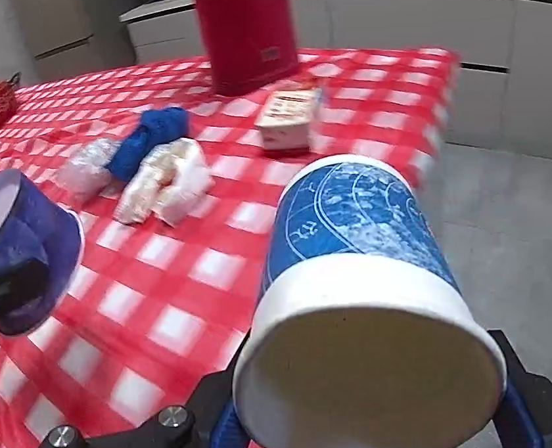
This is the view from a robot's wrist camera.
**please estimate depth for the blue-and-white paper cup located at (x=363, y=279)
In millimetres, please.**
About 82 mm from the camera.

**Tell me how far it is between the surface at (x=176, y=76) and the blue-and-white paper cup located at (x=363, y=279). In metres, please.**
Somewhere around 0.662 m.

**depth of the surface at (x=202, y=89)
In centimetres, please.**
Looks like 57.0 cm.

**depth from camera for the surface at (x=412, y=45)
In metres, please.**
Its depth is about 1.503 m.

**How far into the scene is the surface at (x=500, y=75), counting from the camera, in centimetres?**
The depth is 139.3 cm.

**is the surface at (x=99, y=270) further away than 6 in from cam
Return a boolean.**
True

